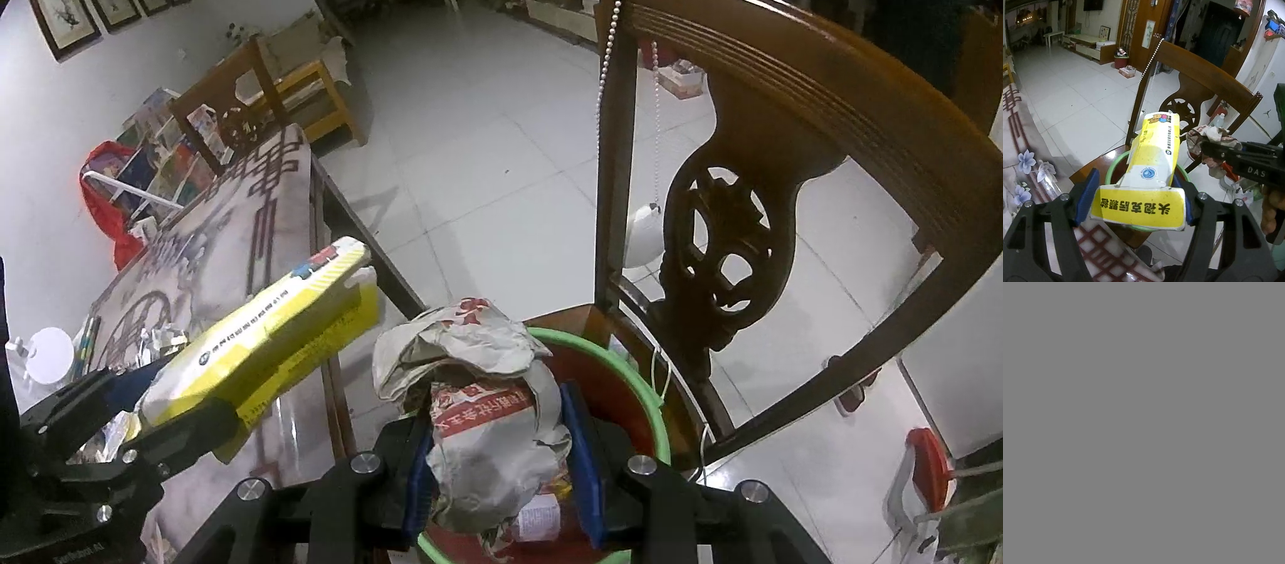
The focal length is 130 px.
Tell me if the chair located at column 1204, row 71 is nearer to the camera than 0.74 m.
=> yes
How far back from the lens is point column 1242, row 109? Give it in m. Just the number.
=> 0.33
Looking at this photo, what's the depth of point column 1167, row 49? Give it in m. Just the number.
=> 0.37
